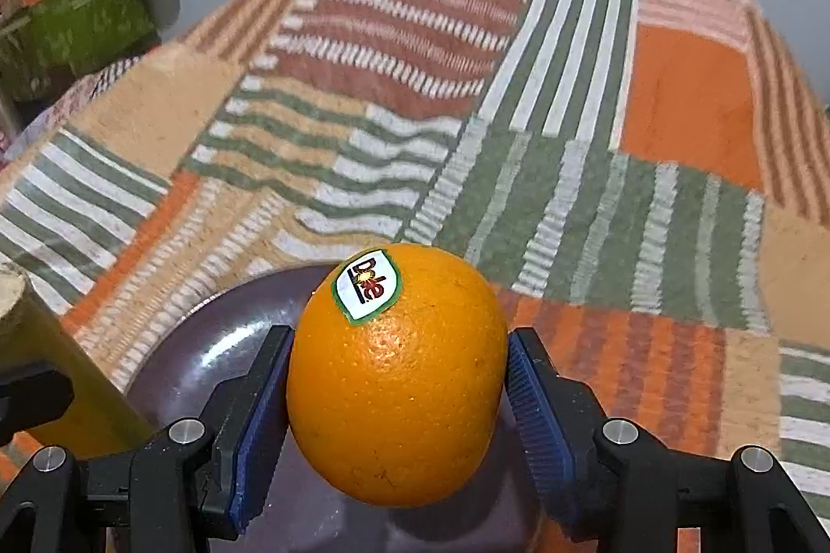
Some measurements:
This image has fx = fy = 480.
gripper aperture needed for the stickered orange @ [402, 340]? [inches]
1.8

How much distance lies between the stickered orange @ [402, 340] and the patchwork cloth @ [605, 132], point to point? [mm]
273

